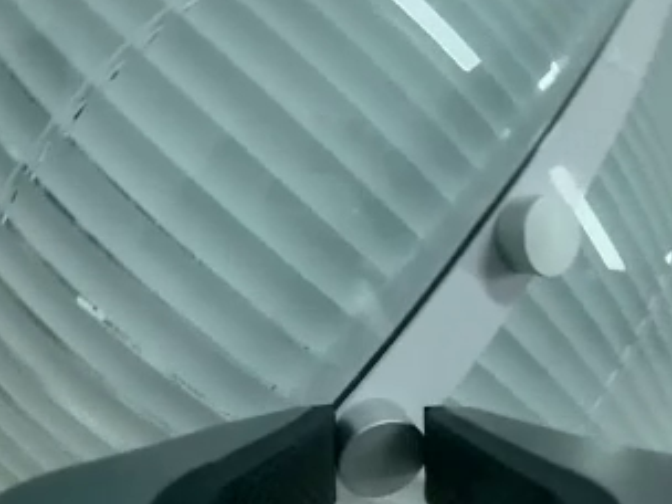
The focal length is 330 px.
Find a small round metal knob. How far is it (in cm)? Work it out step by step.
Pixel: (536, 233)
Edges: (538, 197), (538, 275)
Size in the image = 275 - 197 = 78 px
Physical size: about 2.7 cm
Depth = focal length * physical size / size in the image = 330 * 2.7 / 78 = 11.4 cm
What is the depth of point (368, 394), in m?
0.11
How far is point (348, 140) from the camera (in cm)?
13.8
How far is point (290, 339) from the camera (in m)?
0.13
